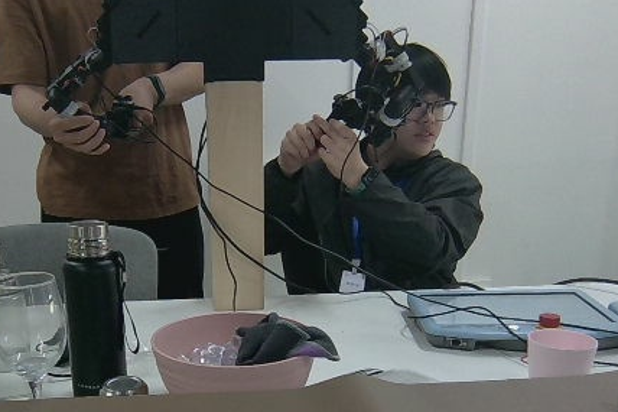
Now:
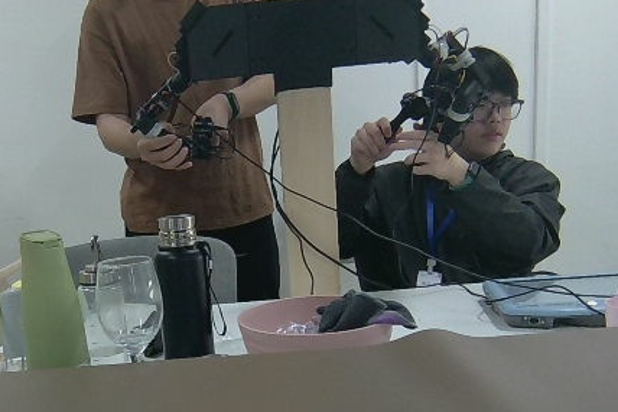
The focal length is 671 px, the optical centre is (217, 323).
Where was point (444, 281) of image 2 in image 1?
[367, 284]
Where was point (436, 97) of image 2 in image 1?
[369, 99]
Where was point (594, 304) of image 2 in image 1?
[515, 328]
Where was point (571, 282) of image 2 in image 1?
[491, 301]
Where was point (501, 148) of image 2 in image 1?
[432, 148]
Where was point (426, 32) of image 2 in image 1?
[364, 31]
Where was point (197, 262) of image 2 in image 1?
[109, 274]
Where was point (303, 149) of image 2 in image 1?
[232, 145]
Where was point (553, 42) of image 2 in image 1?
[487, 39]
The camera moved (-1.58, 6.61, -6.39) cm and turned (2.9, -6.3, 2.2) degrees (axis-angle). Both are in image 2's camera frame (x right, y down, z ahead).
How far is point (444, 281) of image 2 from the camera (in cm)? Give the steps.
Same point in image 1: (367, 284)
Lens distortion: small
Corrected for the turn = (367, 284) rotated by (-2.9, 6.3, -2.2) degrees = (445, 310)
Shift in y = 310 - 281 = 29 px
Pixels from centre = 310 - 323 = -13 px
Depth = (focal length · move down - pixels from centre · move ahead) / shift = (671 · 6.61 - (-13) · (-6.39)) / 29 = (4435.31 - 83.07) / 29 = 4352.24 / 29 = 150.1 cm
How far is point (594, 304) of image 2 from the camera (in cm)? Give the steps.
Same point in image 1: (515, 328)
Lens distortion: small
Corrected for the turn = (515, 328) rotated by (-2.9, 6.3, -2.2) degrees = (609, 350)
Shift in y = 350 - 304 = 46 px
Pixels from centre = 350 - 323 = 27 px
Depth = (focal length · move down - pixels from centre · move ahead) / shift = (671 · 6.61 - 27 · (-6.39)) / 46 = (4435.31 - (-172.53)) / 46 = 4607.84 / 46 = 100.2 cm
